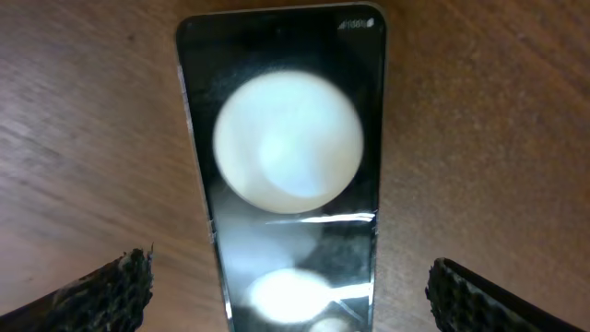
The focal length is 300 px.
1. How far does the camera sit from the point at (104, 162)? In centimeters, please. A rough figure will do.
Somewhere near 13 centimeters.
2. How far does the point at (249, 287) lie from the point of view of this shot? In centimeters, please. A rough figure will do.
14 centimeters or so.
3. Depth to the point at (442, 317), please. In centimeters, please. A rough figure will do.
9 centimeters.
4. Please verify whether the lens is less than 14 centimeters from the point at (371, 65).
Yep
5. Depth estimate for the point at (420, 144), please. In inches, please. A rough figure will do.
Maybe 5 inches.
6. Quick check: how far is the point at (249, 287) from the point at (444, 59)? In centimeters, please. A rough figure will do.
They're about 13 centimeters apart.
